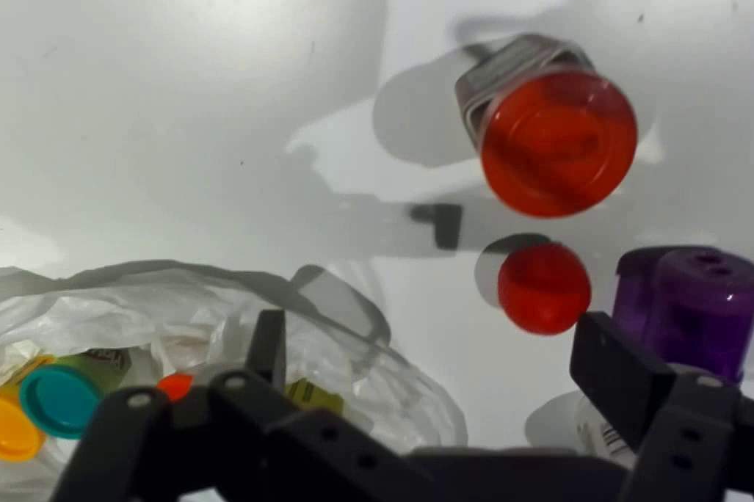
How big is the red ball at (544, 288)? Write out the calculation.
True size ≈ 4.4 cm
Edges: (544, 244), (544, 334)
Size in the image = 334 - 244 = 90 px
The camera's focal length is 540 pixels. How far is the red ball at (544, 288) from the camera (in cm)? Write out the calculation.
Depth = focal length × true size / size in the image = 540 × 4.4 / 90 = 26.4 cm
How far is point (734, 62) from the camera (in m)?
0.23
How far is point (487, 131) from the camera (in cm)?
16.3
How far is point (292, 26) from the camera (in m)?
0.26
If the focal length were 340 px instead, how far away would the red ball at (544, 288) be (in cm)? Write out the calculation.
Depth = focal length × true size / size in the image = 340 × 4.4 / 90 = 16.6 cm
